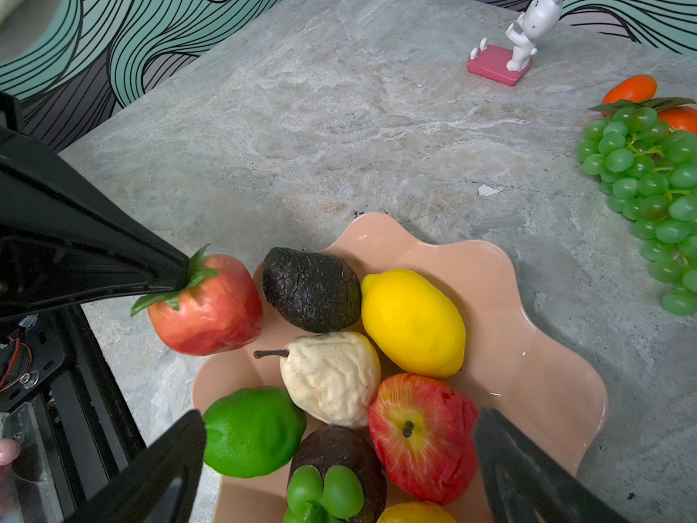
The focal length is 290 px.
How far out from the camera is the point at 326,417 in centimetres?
19.3

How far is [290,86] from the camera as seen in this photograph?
0.454 metres

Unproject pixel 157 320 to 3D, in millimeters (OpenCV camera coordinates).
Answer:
(-103, 30, 154)

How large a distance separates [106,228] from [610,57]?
1.863ft

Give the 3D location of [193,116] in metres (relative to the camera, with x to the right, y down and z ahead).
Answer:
(-0.247, -0.216, 0.455)

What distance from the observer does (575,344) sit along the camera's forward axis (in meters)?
0.247

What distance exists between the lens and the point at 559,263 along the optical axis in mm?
278

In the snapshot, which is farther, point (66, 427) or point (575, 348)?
point (66, 427)

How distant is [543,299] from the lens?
10.47 inches

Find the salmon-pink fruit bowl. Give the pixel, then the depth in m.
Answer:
(497, 271), 0.220 m

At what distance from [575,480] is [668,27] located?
0.582 meters

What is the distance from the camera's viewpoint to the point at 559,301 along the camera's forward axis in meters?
0.263

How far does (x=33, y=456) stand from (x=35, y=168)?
29.2 cm

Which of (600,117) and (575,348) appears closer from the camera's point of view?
(575,348)

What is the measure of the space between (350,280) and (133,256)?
134 mm

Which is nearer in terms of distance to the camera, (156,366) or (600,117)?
(156,366)

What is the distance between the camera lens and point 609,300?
0.849ft

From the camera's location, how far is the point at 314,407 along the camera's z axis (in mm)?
190

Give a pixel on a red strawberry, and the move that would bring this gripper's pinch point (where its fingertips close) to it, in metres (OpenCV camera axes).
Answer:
[207, 312], offset (-0.070, -0.024, 0.059)
